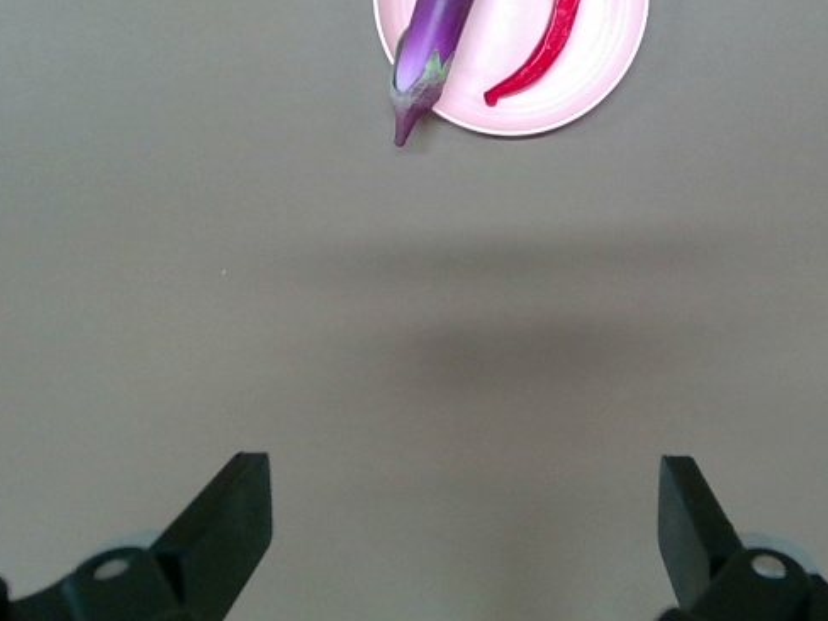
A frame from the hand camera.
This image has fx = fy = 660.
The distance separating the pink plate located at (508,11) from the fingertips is 38.7 cm.
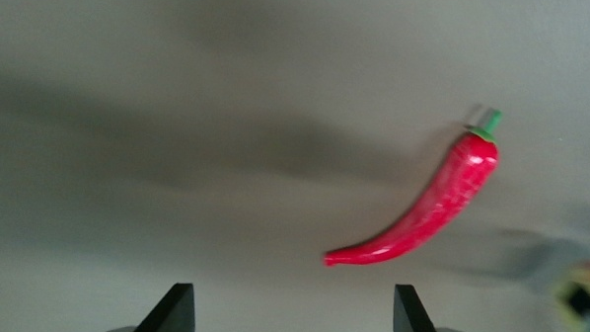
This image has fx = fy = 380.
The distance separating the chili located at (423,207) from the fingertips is 16.4 cm.
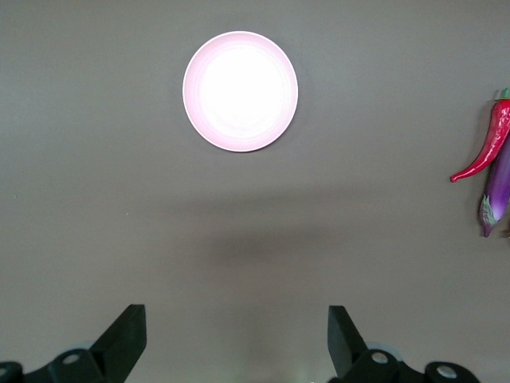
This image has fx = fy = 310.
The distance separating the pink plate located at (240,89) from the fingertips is 44.7 cm.
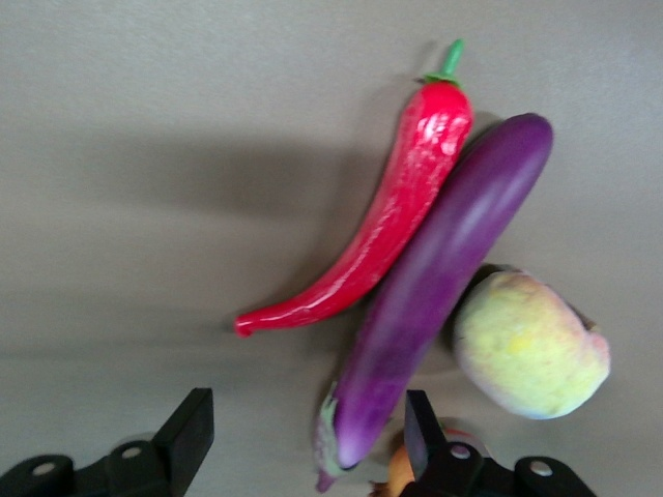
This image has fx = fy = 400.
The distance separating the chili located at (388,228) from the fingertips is 8.5 cm.
